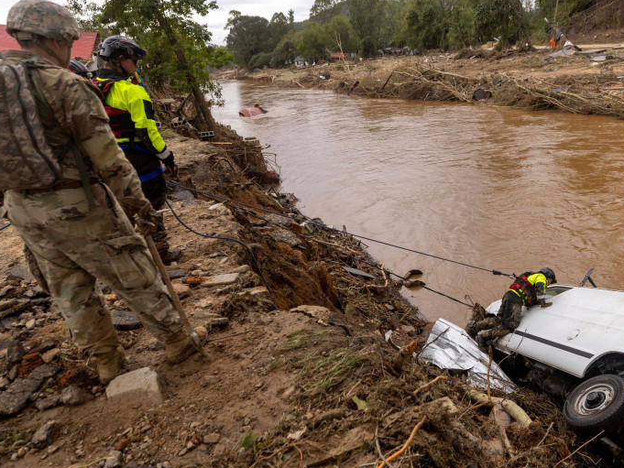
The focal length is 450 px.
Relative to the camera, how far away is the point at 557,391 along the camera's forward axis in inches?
127

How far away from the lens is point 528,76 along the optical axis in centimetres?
2179

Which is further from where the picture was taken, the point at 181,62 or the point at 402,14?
the point at 402,14

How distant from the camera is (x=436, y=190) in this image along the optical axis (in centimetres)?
1036

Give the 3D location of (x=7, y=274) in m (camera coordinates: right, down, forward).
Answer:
(-2.90, 0.39, 5.14)

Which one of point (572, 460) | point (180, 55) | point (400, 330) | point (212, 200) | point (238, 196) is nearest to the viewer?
point (572, 460)

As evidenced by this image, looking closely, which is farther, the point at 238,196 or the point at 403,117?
the point at 403,117

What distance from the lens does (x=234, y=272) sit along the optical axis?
4603 millimetres

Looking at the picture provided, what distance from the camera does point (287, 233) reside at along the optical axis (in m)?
6.73

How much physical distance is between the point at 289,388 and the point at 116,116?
2.80m

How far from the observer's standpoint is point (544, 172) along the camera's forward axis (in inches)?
403

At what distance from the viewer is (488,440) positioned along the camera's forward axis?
7.45ft

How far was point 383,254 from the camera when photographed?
784 cm

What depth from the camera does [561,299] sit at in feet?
12.1

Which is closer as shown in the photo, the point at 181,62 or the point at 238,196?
the point at 238,196

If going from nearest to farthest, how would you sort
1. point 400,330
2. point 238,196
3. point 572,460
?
point 572,460
point 400,330
point 238,196

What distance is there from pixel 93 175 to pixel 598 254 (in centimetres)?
680

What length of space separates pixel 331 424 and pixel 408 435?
1.43 ft

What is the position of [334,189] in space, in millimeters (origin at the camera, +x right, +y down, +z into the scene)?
(726, -1191, 11814)

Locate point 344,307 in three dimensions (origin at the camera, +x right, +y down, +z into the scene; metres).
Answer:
(0.44, 0.85, 5.25)

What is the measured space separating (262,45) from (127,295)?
271 ft

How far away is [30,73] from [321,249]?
476 cm

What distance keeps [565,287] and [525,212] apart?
476 cm
